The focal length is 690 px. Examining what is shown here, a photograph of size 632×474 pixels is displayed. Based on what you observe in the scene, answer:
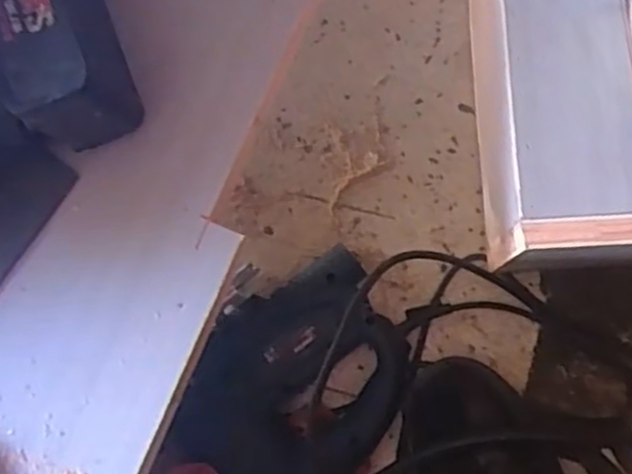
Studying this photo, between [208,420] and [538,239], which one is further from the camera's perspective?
[208,420]

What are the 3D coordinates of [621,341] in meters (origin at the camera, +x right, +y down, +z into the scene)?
(0.280, 0.096, 0.610)

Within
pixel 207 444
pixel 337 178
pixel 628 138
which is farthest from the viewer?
pixel 337 178

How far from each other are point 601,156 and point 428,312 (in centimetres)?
25.5

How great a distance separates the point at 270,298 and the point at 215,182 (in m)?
0.21

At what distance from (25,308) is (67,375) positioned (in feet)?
0.16

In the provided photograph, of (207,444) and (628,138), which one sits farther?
(207,444)

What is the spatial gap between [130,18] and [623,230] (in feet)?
1.12

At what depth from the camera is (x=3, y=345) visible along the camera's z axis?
17.49 inches

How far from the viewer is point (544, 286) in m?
0.63

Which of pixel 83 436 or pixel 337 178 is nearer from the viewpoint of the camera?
pixel 83 436

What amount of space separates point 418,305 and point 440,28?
27.5 cm

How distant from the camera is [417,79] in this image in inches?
26.51

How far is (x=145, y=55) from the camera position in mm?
458

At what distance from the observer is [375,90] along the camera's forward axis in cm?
67.8

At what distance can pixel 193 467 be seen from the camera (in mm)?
578

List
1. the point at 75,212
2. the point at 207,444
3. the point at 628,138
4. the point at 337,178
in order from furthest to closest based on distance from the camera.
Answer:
the point at 337,178, the point at 207,444, the point at 75,212, the point at 628,138

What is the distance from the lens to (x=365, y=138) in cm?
67.4

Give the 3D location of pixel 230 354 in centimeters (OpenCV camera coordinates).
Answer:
(-7.0, 9.9, 60.2)

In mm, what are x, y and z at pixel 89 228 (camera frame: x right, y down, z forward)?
(-137, -6, 448)

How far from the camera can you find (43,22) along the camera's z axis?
39.4cm

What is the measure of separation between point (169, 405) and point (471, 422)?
272mm

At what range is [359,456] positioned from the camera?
620mm
